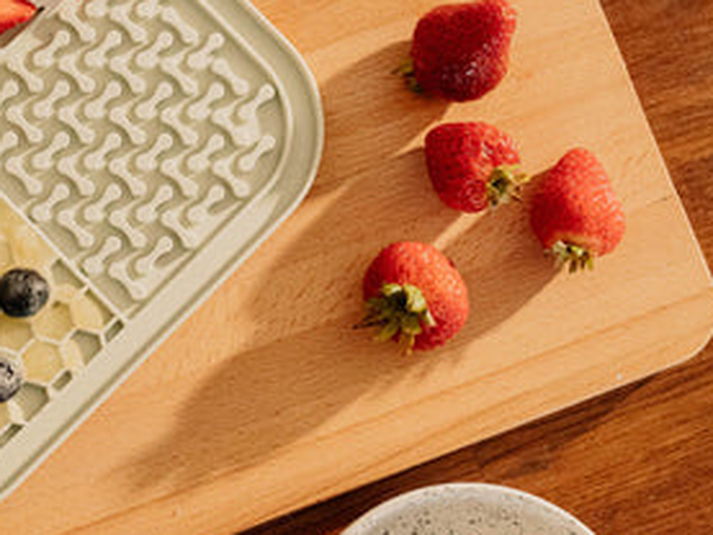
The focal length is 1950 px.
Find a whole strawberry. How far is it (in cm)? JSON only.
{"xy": [577, 212], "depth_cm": 65.4}
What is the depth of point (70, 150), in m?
0.674
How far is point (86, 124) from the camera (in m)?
0.674
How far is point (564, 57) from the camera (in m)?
0.679
